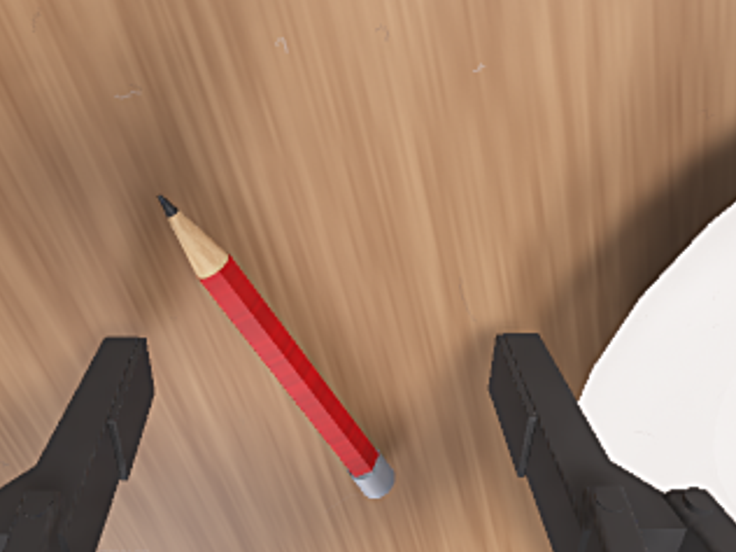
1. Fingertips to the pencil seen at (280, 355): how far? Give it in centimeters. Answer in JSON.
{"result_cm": 1.1}
